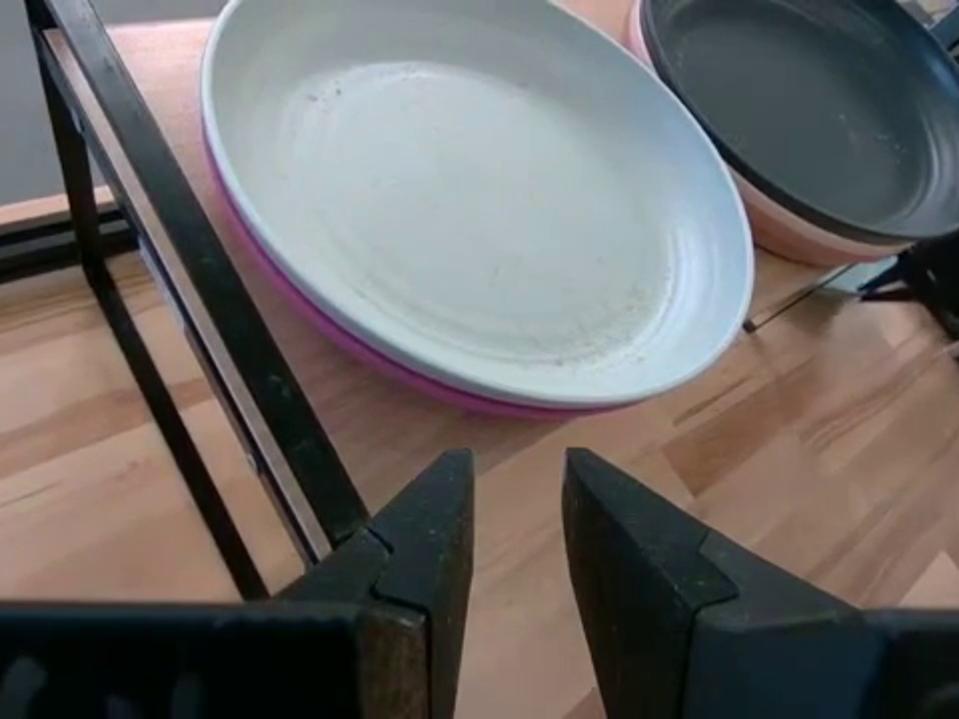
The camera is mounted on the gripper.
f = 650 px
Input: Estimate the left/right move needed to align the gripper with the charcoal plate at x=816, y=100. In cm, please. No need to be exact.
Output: 19 cm right
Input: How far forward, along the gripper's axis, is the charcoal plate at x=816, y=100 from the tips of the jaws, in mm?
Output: about 296 mm
